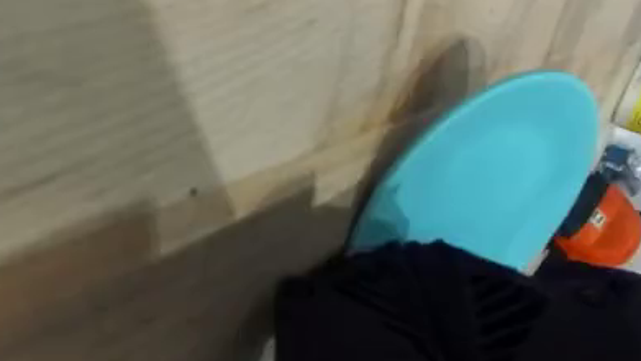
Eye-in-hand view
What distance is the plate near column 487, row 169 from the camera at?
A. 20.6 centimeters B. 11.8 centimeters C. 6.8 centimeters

A. 20.6 centimeters

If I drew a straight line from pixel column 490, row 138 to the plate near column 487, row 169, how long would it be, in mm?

13 millimeters

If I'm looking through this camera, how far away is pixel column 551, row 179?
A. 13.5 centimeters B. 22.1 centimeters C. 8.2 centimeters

B. 22.1 centimeters

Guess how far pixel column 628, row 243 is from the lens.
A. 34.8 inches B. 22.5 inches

A. 34.8 inches

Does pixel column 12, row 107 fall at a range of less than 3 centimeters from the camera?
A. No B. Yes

A. No

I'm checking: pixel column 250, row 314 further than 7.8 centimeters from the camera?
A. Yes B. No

A. Yes

